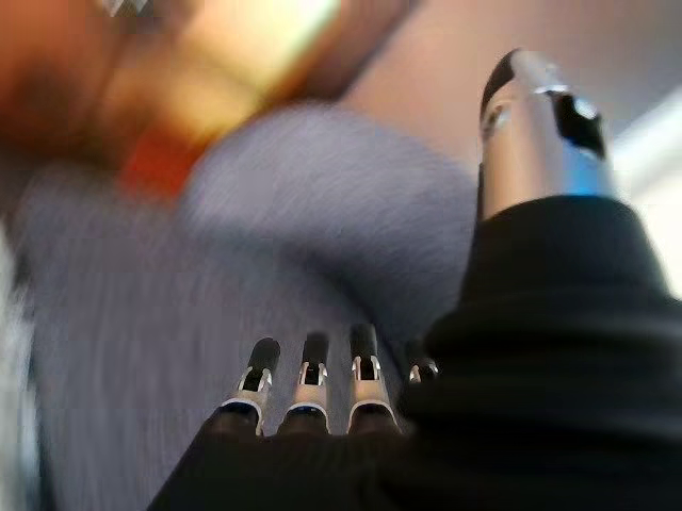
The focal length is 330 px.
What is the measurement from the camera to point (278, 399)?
42.7 centimetres

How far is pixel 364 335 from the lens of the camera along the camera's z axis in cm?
14.7

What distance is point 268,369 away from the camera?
0.122 meters

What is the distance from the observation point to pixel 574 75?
72.1 cm

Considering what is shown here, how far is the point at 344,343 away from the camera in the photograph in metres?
0.623

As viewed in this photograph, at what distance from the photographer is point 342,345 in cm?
61.2

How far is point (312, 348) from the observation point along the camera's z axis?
14.3 centimetres

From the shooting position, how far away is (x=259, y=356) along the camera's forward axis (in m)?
0.129
